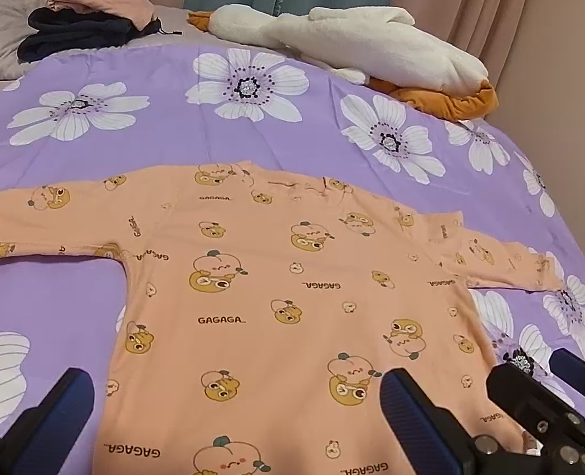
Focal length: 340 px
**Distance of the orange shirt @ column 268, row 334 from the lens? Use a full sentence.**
The estimated depth of the orange shirt @ column 268, row 334 from the camera is 24.4 centimetres.

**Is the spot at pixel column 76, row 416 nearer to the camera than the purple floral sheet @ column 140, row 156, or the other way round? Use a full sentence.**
Of the purple floral sheet @ column 140, row 156 and the spot at pixel column 76, row 416, the lower depth value goes to the spot at pixel column 76, row 416.

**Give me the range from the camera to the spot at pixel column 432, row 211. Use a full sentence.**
The spot at pixel column 432, row 211 has a depth from the camera of 48.9 centimetres.

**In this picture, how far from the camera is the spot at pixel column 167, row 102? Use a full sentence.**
In camera coordinates, the spot at pixel column 167, row 102 has a depth of 54.0 centimetres.

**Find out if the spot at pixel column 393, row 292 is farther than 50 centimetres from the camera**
No.

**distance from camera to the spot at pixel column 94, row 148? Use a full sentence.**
The camera sees the spot at pixel column 94, row 148 at a depth of 37.8 centimetres.

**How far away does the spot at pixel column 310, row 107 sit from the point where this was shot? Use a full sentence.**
Looking through the camera, the spot at pixel column 310, row 107 is about 63.6 centimetres away.

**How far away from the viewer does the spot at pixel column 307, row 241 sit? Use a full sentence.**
The depth at the spot at pixel column 307, row 241 is 34.0 centimetres.

